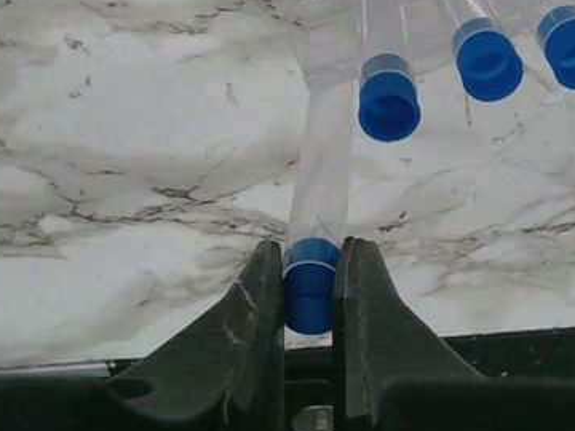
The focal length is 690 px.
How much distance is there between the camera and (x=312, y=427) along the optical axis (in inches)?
14.90

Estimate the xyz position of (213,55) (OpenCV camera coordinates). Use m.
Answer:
(-0.025, -0.055, 0.235)

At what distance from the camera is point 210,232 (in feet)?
0.954

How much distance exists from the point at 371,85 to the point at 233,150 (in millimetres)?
125

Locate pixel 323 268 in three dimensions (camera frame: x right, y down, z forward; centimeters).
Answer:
(0.7, 1.0, 12.6)

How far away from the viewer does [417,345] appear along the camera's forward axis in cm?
8.8

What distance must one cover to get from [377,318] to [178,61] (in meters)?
0.162

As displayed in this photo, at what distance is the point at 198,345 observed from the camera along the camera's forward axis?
3.55 inches

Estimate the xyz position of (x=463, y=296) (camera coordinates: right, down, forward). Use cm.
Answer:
(8.0, 3.6, 31.1)

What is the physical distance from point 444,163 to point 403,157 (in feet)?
0.055

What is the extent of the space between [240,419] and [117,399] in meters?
0.028

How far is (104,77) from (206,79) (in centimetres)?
3.5

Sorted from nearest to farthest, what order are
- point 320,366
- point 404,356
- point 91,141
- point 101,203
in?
point 404,356
point 91,141
point 101,203
point 320,366

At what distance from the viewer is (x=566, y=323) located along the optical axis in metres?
0.322

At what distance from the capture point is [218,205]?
281mm

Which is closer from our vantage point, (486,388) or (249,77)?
(486,388)

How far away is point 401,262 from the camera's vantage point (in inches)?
11.75

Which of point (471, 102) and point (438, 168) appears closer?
point (471, 102)

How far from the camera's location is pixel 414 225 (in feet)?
0.931

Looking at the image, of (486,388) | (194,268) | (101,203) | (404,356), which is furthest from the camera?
(194,268)

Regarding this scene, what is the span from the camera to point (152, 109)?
0.824ft

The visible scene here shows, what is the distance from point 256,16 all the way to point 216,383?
0.557 ft

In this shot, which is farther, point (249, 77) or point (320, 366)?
point (320, 366)
